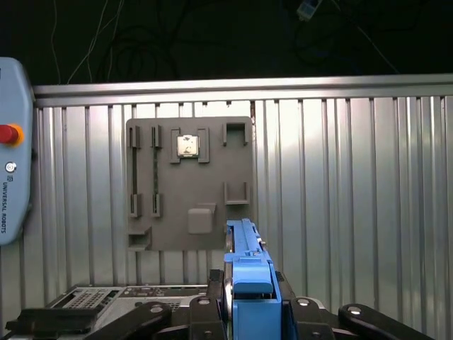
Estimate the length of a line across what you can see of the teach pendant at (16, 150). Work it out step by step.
True size ≈ 28.2 cm
Opposite edges: (16, 61), (16, 238)
Apparent size = 238 − 61 = 177 px
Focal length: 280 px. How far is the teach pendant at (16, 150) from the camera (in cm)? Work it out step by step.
Depth = focal length × true size ÷ apparent size = 280 × 28.2 ÷ 177 = 44.6 cm
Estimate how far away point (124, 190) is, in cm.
47.2
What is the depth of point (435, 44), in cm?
131.9
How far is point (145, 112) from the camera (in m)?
0.469
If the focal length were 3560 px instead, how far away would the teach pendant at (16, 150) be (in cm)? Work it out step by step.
Depth = focal length × true size ÷ apparent size = 3560 × 28.2 ÷ 177 = 567.2 cm
